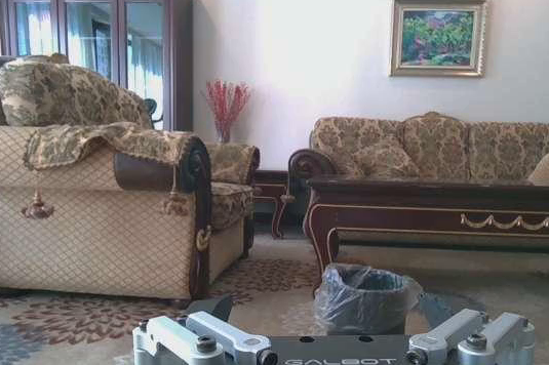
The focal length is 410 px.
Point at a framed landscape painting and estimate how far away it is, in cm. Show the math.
Pixel: (437, 38)
Opposite edges: (391, 36), (484, 38)
Apparent size = sqrt((484 - 391)^2 + (38 - 36)^2) = 93 px
True size ≈ 79.2 cm
Depth = focal length * true size / apparent size = 410 * 79.2 / 93 = 349.2 cm
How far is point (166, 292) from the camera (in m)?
1.497
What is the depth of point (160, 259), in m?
1.492
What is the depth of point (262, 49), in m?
3.616
